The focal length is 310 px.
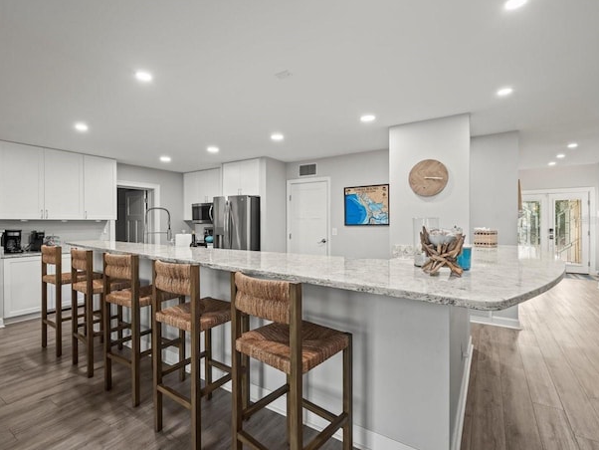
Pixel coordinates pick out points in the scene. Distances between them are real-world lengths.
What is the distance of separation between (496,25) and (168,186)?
20.1ft

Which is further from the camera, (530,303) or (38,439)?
(530,303)

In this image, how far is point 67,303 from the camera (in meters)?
4.52

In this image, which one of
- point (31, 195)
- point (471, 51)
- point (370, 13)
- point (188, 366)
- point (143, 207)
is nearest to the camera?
point (370, 13)

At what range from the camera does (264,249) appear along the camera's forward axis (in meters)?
5.39

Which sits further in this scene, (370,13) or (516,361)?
(516,361)

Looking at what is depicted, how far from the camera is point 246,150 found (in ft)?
15.8

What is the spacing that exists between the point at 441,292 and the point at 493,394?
73.2 inches

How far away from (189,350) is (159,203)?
4.43 meters

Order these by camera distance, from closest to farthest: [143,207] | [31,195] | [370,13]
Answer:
1. [370,13]
2. [31,195]
3. [143,207]

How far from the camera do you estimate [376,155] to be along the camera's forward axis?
194 inches

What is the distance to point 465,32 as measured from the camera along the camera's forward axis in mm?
1785

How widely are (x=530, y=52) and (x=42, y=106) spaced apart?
398cm

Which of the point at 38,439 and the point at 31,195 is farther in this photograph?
the point at 31,195

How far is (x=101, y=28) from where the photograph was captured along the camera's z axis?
5.70ft

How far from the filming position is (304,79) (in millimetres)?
2392

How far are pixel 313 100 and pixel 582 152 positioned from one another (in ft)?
16.7

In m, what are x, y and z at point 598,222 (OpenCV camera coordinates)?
(6.46, -0.06, 6.71)

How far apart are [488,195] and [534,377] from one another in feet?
7.06

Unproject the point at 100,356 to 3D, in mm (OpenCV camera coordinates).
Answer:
(-1823, 1208, 2890)

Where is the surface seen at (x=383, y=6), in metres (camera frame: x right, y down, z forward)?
(0.43, -1.12, 1.58)

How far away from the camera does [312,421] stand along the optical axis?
190 centimetres

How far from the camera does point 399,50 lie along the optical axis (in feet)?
6.50
